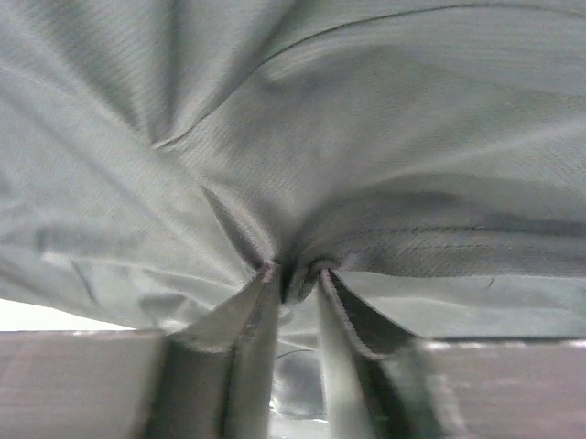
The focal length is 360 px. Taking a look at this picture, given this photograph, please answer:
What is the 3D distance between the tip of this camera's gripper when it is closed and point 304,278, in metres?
0.008

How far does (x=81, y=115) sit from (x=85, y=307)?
166 mm

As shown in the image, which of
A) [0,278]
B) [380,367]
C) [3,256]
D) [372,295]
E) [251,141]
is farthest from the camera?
[0,278]

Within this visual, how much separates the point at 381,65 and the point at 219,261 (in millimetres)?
114

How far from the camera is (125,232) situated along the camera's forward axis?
0.190m

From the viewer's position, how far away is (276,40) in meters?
0.106

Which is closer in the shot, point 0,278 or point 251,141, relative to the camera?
point 251,141

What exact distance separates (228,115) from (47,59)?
0.066 metres

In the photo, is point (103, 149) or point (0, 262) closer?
point (103, 149)

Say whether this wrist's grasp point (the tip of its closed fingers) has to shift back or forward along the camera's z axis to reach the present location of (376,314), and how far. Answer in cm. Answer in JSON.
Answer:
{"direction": "back", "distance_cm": 6.0}

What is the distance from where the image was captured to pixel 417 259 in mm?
135

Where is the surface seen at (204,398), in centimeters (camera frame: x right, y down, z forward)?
(-1.3, 2.3, 4.8)

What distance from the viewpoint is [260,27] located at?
10.2cm

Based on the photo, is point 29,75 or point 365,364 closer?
point 365,364

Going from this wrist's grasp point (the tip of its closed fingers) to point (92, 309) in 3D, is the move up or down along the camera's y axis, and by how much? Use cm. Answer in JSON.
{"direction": "down", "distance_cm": 4.3}

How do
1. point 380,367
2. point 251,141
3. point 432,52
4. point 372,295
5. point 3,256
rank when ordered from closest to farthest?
point 380,367 → point 432,52 → point 251,141 → point 372,295 → point 3,256

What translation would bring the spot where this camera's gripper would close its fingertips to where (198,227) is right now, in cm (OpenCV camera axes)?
(-4.6, -1.7, 1.6)

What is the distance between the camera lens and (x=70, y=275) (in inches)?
9.21

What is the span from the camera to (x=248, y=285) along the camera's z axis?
113 mm

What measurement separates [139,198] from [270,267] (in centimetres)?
7.8

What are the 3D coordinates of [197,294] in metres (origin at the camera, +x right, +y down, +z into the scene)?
(-0.059, 0.039, 0.206)

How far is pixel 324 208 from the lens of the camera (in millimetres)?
139

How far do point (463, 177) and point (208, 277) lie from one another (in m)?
0.132

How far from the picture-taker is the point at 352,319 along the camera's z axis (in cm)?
8.5

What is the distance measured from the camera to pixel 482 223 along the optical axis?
128 millimetres

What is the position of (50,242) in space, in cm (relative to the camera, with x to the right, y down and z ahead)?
(-15.1, 1.1, 21.6)

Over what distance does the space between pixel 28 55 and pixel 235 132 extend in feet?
0.254
